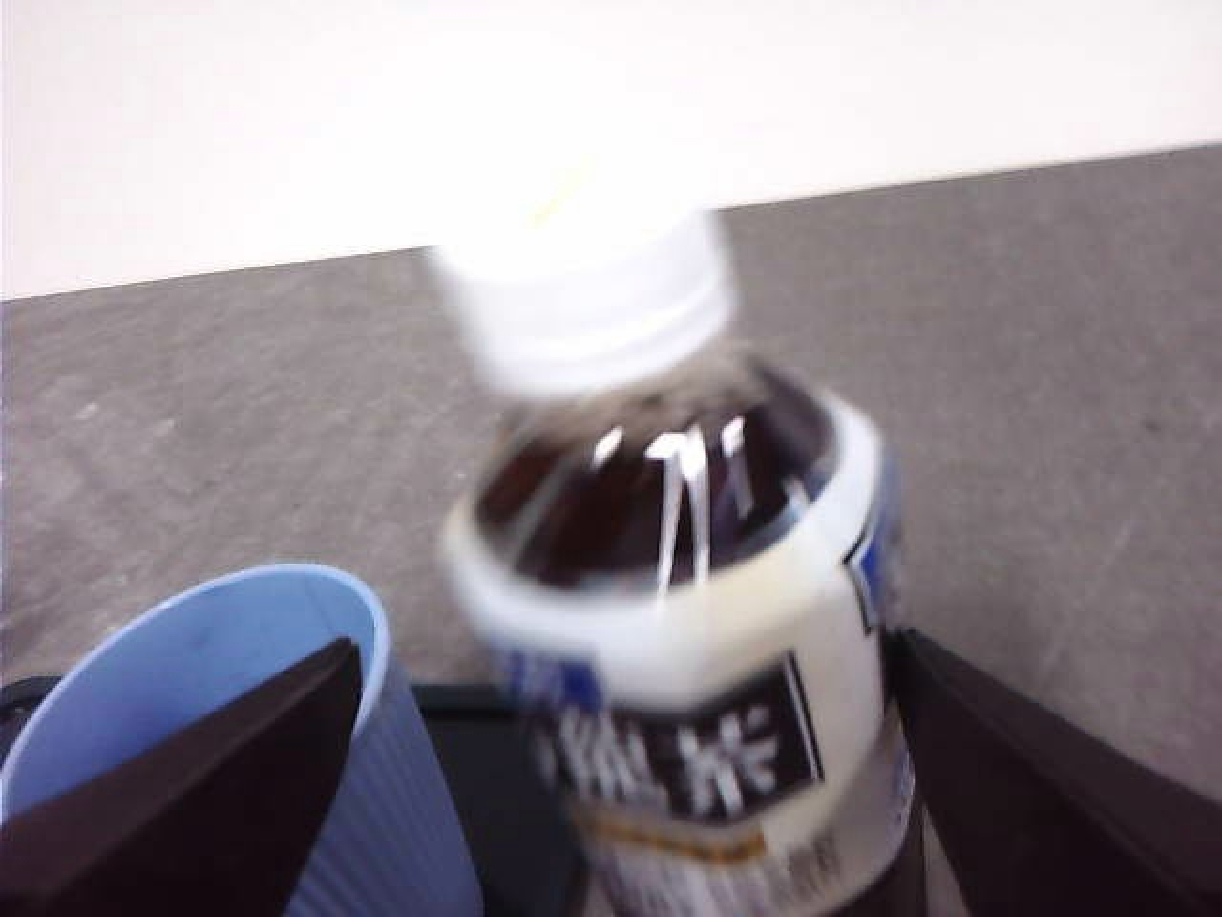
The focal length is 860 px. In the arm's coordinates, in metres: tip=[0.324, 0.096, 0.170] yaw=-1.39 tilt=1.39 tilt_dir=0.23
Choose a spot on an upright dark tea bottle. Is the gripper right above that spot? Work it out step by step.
Upright dark tea bottle: at (669, 575)
Going straight down, the gripper lands at: (632, 662)
Gap right in the picture ≈ 0.011 m
Gap up in the picture ≈ -0.016 m (measured in the arm's xy plane; from this camera angle, the point appears above the landing spot)
Picture right, in the arm's axes = (cos(yaw), sin(yaw)) = (cos(-1.39), sin(-1.39)) = (0.180, -0.984)
Picture up, in the arm's axes = (-sin(yaw), cos(yaw)) = (0.984, 0.180)
Move = gap right * picture right + gap up * picture up = 0.011 * (0.180, -0.984) + (-0.016) * (0.984, 0.180) = (-0.014, -0.014) m
Target = tip + move = (0.324, 0.096) + (-0.014, -0.014) = (0.310, 0.082) m
Length of the move = sqrt((-0.014)^2 + (-0.014)^2) = 0.01980 m
Lined up (within 0.02 m)? 0.01980 < 0.02, so yes
